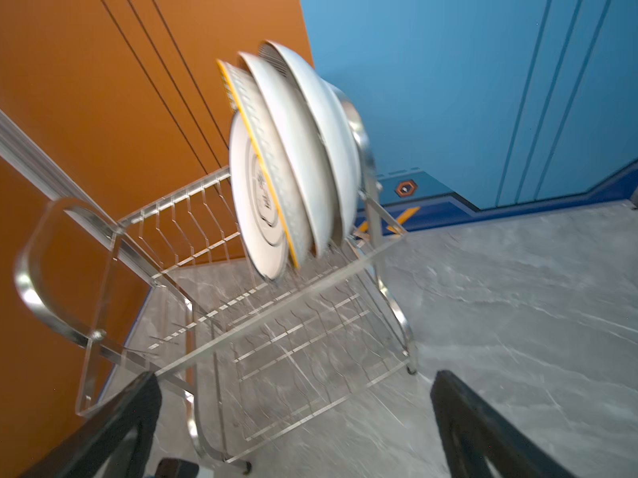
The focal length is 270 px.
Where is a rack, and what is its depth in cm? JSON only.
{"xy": [264, 352], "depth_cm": 55.0}
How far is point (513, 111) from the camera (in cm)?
45.8
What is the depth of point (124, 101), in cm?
49.0
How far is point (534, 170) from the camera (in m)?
0.532
